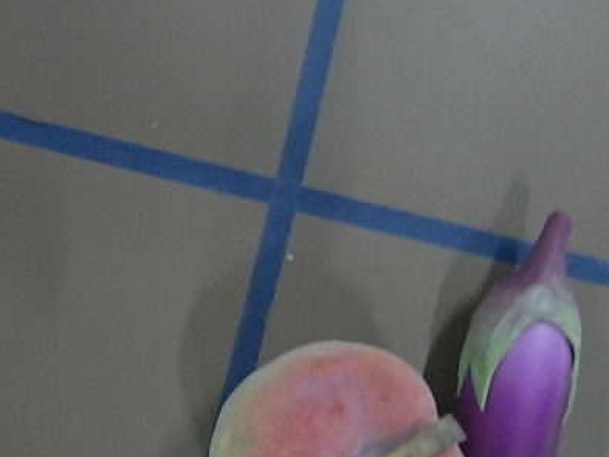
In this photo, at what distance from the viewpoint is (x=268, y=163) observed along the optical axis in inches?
10.55

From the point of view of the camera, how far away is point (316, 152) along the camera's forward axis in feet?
0.887

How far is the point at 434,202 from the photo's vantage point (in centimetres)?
27.5

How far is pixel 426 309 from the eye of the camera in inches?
10.75

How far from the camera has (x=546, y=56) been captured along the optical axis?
28.2cm

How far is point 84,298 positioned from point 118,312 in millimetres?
13

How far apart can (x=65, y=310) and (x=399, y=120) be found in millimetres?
142

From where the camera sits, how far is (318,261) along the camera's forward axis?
10.58 inches

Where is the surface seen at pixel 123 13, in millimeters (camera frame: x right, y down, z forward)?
(-67, -79, 264)

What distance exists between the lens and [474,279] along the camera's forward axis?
0.904 ft

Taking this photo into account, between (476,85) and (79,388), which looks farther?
(476,85)

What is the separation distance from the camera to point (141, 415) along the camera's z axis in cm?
25.9

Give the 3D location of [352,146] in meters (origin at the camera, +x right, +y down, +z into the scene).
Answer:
(0.018, -0.031, 0.272)

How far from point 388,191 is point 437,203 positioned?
0.020 meters

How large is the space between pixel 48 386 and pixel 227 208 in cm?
9.1

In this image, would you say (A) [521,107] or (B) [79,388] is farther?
(A) [521,107]

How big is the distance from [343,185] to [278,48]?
2.23 inches

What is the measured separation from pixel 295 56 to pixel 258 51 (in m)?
0.014

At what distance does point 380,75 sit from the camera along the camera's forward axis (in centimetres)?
27.4

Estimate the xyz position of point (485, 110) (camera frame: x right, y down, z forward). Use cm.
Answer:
(7.0, -4.5, 27.9)
